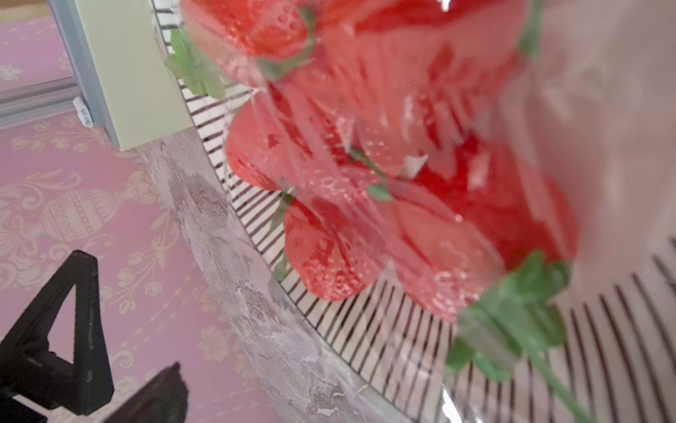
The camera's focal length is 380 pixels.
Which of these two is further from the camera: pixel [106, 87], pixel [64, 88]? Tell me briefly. Pixel [64, 88] is deeper.
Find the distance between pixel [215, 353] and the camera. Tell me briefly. It's about 62.9 cm away.
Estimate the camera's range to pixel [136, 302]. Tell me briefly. I'd say 62.2 cm.
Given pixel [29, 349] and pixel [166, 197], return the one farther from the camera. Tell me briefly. That's pixel [166, 197].
